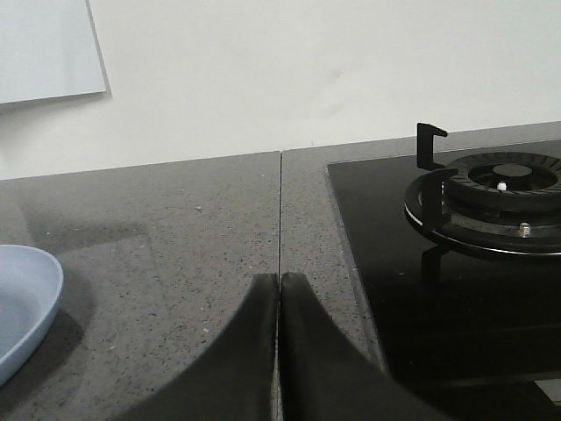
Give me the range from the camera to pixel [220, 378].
0.069 metres.
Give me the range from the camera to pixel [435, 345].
0.235 metres.
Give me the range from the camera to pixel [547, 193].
0.318 metres.
